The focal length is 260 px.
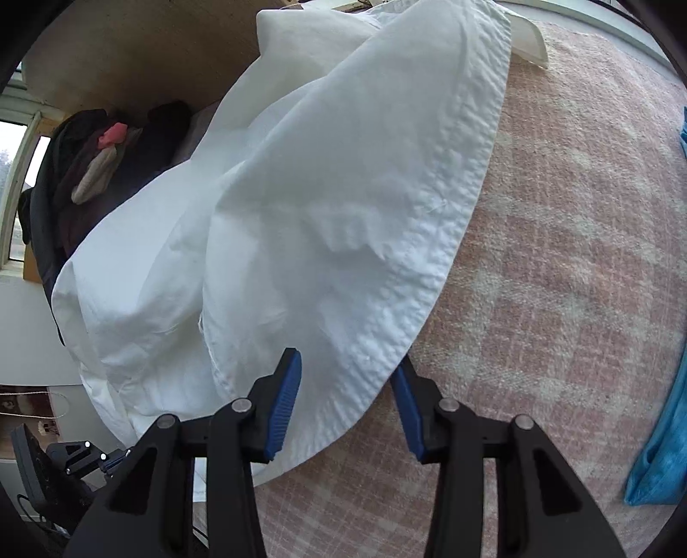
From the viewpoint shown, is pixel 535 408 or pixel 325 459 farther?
pixel 325 459

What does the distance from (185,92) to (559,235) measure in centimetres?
44.0

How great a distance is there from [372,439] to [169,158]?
1.407 feet

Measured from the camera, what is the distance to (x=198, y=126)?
29.2cm

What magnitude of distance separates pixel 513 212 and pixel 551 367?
0.326 ft

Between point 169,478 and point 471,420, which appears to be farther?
point 471,420

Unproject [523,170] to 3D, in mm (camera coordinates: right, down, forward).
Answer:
(120, -77, 133)

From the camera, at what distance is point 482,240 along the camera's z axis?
14.3 cm

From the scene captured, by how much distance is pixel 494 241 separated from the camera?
0.140 m

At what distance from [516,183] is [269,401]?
0.182m

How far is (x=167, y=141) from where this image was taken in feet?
0.956

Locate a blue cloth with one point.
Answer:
[661,451]

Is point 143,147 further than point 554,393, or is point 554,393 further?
point 143,147

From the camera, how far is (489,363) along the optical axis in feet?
0.449

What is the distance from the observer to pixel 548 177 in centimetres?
12.5

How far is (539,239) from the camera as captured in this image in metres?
0.128

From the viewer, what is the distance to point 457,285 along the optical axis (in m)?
0.149

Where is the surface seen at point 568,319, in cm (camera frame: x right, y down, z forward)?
(13.6, 2.0, 11.5)
